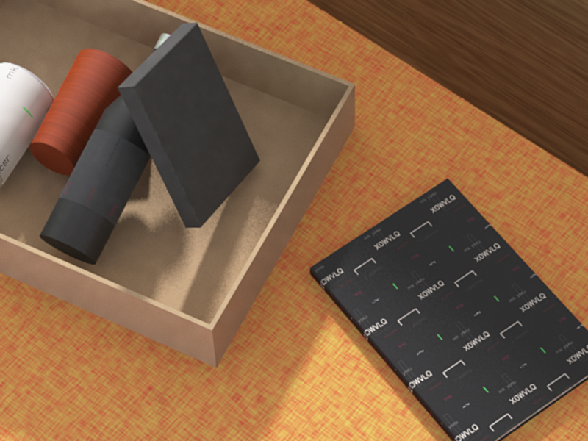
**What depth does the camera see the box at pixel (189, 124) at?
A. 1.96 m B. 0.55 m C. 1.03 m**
A

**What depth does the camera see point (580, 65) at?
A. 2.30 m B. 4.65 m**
A

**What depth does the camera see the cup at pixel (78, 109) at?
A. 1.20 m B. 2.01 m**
B

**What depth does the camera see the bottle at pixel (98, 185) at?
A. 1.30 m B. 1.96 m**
B

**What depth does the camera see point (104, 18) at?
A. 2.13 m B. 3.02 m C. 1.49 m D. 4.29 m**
A

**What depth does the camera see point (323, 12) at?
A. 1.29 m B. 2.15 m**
B

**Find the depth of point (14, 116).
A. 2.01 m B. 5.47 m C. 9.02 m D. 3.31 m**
A

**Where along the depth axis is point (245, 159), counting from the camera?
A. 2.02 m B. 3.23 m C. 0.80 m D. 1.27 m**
A

